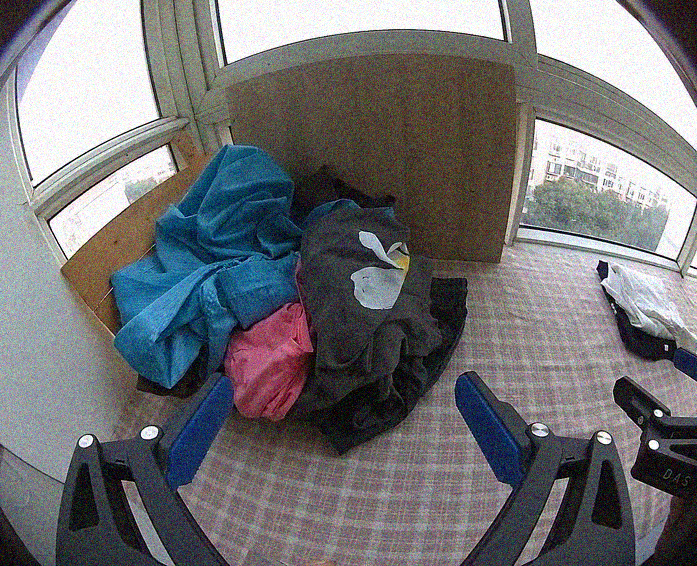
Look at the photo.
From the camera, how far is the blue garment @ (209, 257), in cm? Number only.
38.1

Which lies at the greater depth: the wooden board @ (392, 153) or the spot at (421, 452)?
wooden board @ (392, 153)

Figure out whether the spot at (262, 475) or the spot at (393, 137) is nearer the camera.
spot at (262, 475)

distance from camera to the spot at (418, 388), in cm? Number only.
30.3

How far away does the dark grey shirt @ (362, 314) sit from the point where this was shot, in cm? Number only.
27.2

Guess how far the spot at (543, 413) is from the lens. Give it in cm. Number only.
26.7

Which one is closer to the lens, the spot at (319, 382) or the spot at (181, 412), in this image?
spot at (181, 412)

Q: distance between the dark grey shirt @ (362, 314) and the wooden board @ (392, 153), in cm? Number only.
31.5

